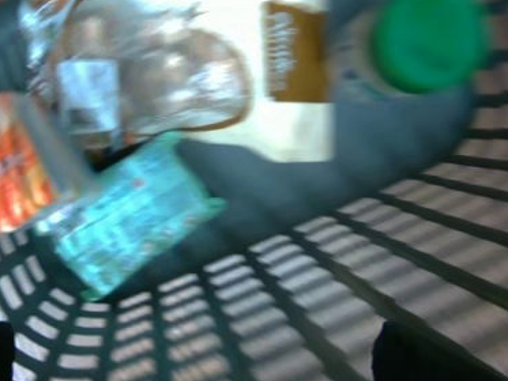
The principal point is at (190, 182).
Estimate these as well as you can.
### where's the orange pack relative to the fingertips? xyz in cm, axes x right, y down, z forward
-10.4, -4.1, 16.7

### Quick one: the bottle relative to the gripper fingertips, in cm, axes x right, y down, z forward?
13.6, -12.2, 17.1

